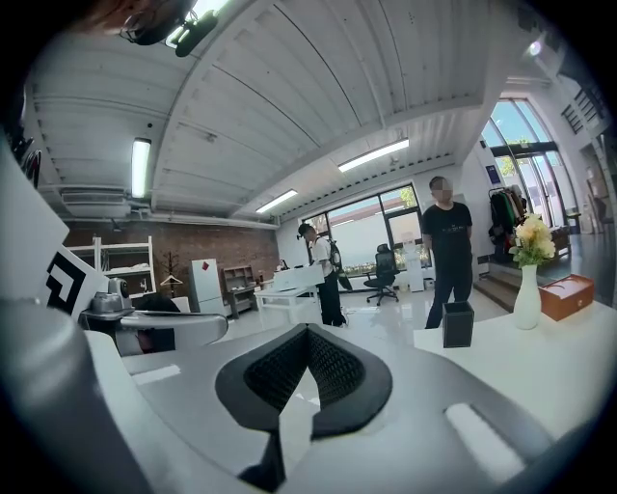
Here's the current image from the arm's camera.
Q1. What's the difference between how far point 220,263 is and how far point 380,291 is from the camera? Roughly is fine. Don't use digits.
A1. Fifty centimetres

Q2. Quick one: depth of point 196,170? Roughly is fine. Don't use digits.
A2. One hundred eighty-six centimetres

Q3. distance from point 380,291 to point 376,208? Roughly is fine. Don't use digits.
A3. Two hundred eighteen centimetres

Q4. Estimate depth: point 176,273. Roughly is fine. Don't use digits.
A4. Two hundred fifty-three centimetres

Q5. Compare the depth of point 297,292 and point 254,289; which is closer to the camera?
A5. Point 297,292

